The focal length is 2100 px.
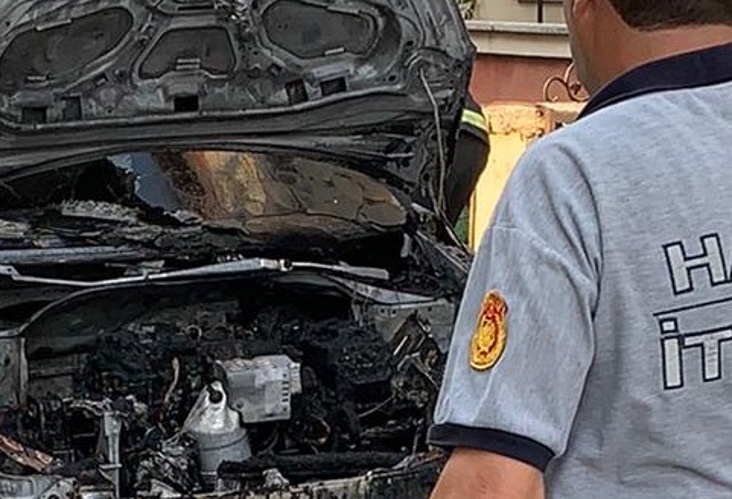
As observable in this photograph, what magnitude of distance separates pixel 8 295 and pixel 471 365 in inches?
159

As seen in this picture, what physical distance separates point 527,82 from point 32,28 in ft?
29.8

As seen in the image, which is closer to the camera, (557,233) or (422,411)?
(557,233)

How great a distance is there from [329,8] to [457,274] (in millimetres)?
997

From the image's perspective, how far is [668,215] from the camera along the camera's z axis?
2358mm

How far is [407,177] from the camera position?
6.78 meters

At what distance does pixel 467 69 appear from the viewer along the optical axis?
6.44 m

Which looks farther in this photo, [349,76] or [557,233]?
[349,76]

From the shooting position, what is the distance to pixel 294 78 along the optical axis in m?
6.26

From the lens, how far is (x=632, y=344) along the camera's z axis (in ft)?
7.70

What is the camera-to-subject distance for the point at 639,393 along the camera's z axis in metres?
2.36

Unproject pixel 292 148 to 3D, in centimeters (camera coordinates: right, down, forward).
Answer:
(-22, -31, 644)

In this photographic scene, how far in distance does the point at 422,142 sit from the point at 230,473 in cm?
139

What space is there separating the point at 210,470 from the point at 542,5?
983 centimetres

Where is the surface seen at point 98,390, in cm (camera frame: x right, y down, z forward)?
(-78, 41, 608)

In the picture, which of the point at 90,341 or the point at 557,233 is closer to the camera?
the point at 557,233

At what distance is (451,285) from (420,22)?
0.85 m

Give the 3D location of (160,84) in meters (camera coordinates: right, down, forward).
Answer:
(-0.60, -0.48, 6.08)

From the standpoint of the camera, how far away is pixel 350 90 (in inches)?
251

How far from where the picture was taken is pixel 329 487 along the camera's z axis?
570 centimetres

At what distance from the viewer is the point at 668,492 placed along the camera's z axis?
239 centimetres
